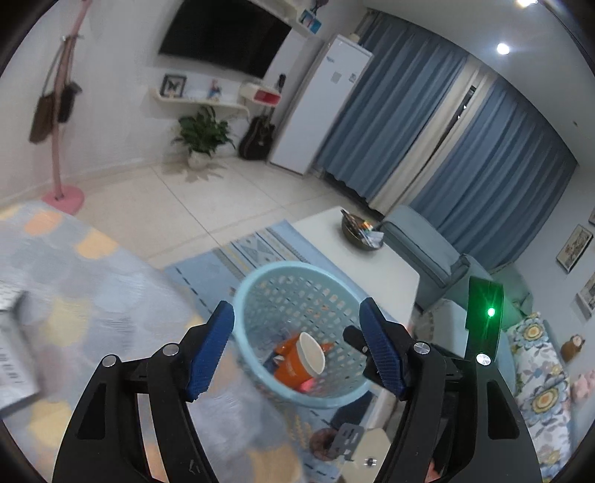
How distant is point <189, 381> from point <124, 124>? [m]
1.71 m
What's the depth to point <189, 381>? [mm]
62 mm
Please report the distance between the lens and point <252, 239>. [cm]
81 cm
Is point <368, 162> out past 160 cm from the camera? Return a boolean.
true
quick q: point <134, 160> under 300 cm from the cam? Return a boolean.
true
